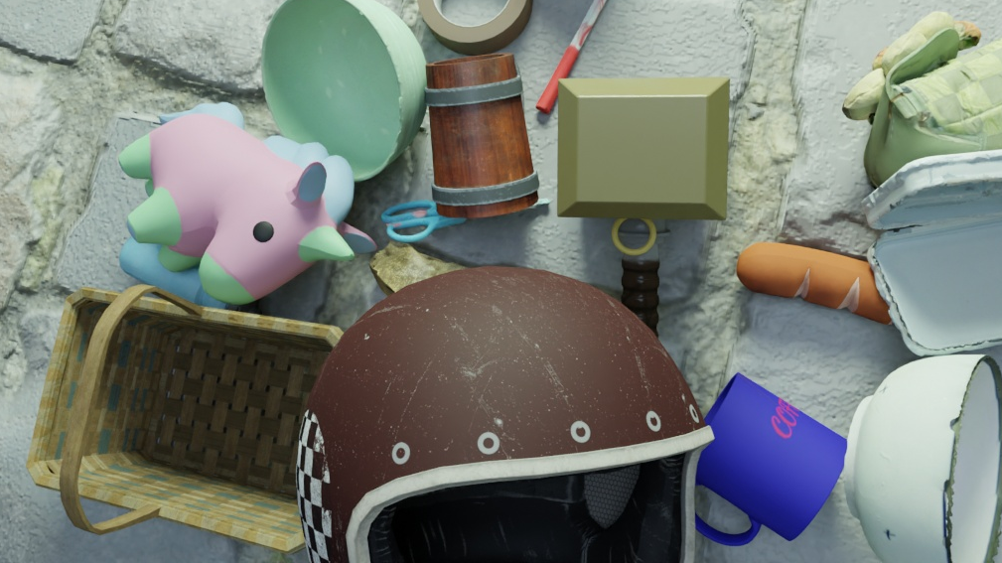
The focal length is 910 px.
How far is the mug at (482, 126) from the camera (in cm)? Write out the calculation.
Opposite edges: (471, 56), (488, 217)
True size parallel to the image plane ~ 12.4 cm
Apparent size = sqrt((488 - 471)**2 + (217 - 56)**2) = 162 px
Depth = focal length * true size / apparent size = 910 * 12.4 / 162 = 69.7 cm
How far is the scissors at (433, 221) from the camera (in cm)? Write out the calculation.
Opposite edges: (389, 238), (547, 198)
True size parallel to the image plane ~ 13.0 cm
Apparent size = sqrt((547 - 389)**2 + (238 - 198)**2) = 163 px
Depth = focal length * true size / apparent size = 910 * 13.0 / 163 = 72.6 cm
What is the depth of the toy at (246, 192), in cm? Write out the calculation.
Opposite edges: (122, 248), (374, 248)
True size parallel to the image plane ~ 19.8 cm
Apparent size = 374 - 122 = 252 px
Depth = focal length * true size / apparent size = 910 * 19.8 / 252 = 71.5 cm
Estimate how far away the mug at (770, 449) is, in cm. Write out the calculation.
Opposite edges: (795, 407), (714, 542)
True size parallel to the image plane ~ 10.8 cm
Apparent size = sqrt((795 - 714)**2 + (542 - 407)**2) = 157 px
Depth = focal length * true size / apparent size = 910 * 10.8 / 157 = 62.6 cm
